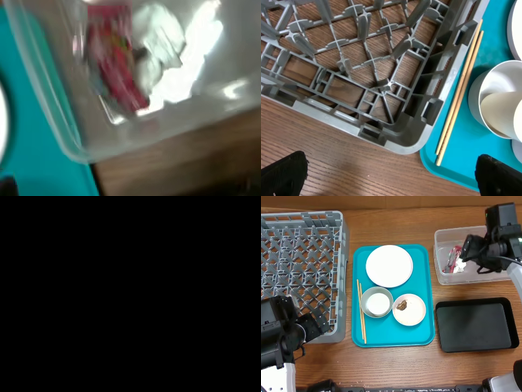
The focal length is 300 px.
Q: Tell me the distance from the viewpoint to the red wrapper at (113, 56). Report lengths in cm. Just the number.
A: 29.3
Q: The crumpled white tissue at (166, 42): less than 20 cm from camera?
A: no
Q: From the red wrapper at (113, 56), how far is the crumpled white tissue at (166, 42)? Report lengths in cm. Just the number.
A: 5.3
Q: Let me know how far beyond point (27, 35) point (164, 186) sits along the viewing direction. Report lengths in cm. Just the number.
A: 8.1
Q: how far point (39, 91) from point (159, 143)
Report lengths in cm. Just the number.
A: 14.8
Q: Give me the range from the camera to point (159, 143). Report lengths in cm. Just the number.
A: 32.4
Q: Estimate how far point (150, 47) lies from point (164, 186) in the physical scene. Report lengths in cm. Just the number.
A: 14.8
